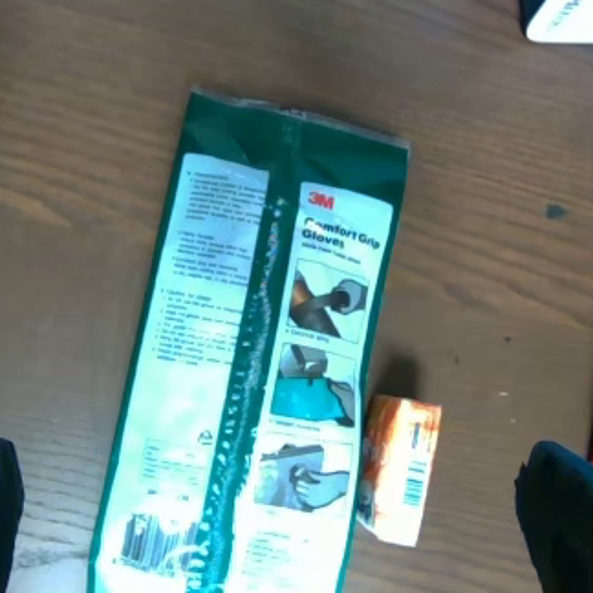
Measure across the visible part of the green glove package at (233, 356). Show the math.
Real span ≈ 12.8 cm
Edge pixels: (138, 340), (364, 379)
Apparent span = √((364 - 138)² + (379 - 340)²) = 229 px
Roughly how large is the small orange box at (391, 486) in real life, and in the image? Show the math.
Real span ≈ 7.5 cm
Edge pixels: (381, 539), (408, 399)
Apparent span = √((408 - 381)² + (539 - 399)²) = 143 px
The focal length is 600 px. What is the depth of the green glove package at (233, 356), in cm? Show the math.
Depth = focal length × real span / apparent span = 600 × 12.8 / 229 = 33.5 cm
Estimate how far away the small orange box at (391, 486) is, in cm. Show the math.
Depth = focal length × real span / apparent span = 600 × 7.5 / 143 = 31.5 cm
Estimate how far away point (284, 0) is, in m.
0.410
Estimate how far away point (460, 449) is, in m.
0.376
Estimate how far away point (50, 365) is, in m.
0.352
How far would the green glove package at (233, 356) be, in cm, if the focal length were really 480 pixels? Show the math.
Depth = focal length × real span / apparent span = 480 × 12.8 / 229 = 26.8 cm
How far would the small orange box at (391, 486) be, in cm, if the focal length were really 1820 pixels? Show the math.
Depth = focal length × real span / apparent span = 1820 × 7.5 / 143 = 95.5 cm
